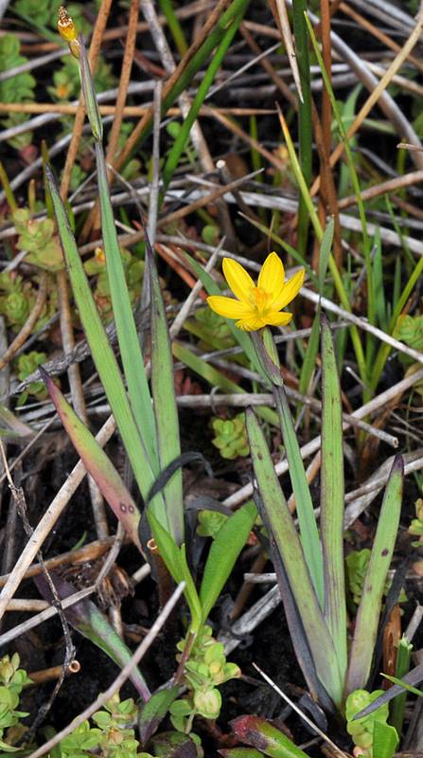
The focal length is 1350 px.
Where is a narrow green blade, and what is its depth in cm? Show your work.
Position in the image: (334, 500)
Edges: (326, 321), (343, 676)
Apparent span = sqrt((343 - 326)^2 + (676 - 321)^2) = 355 px
Real span ≈ 8.1 cm
Distance = focal length * real span / apparent span = 1350 * 8.1 / 355 = 30.8 cm
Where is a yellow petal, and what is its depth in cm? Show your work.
Position in the image: (229, 307)
Edges: (207, 300), (253, 314)
Apparent span = sqrt((253 - 207)^2 + (314 - 300)^2) = 48 px
Real span ≈ 1.1 cm
Distance = focal length * real span / apparent span = 1350 * 1.1 / 48 = 30.9 cm
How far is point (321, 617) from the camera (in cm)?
30.6
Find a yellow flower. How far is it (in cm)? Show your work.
Position in the image: (257, 296)
Edges: (210, 307), (302, 282)
Apparent span = sqrt((302 - 210)^2 + (307 - 282)^2) = 95 px
Real span ≈ 2.2 cm
Distance = focal length * real span / apparent span = 1350 * 2.2 / 95 = 31.3 cm
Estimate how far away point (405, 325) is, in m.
0.376
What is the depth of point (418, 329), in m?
0.378
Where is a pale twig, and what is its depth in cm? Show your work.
Position in the image: (191, 298)
Edges: (170, 337), (223, 240)
Apparent span = sqrt((223 - 170)^2 + (337 - 240)^2) = 111 px
Real span ≈ 3.2 cm
Distance = focal length * real span / apparent span = 1350 * 3.2 / 111 = 38.9 cm
